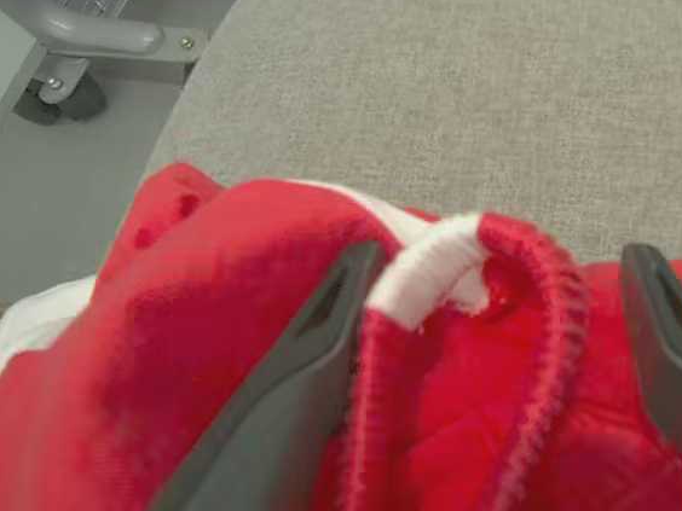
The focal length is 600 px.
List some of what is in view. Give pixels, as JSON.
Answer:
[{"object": "white-edged hem", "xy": [448, 269]}]

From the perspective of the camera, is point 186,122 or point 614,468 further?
point 186,122

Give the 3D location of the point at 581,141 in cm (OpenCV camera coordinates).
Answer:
(7.8, -3.7, 18.1)

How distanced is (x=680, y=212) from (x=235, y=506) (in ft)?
0.487

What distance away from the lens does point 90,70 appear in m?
0.817

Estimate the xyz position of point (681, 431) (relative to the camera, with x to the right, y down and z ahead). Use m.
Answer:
(0.046, 0.024, 0.073)

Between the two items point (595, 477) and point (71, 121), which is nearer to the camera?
point (595, 477)

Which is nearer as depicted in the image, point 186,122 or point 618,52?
point 618,52

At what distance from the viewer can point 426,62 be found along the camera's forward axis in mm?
225

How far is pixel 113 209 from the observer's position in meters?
0.783

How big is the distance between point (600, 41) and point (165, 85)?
73.6 centimetres

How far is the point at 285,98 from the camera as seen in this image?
0.833ft

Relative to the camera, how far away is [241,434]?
7.3 cm

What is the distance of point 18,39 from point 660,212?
2.526ft

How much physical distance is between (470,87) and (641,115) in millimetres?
62

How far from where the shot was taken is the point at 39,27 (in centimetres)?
74.6

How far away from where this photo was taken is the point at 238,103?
26.8 cm

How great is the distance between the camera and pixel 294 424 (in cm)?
7.5
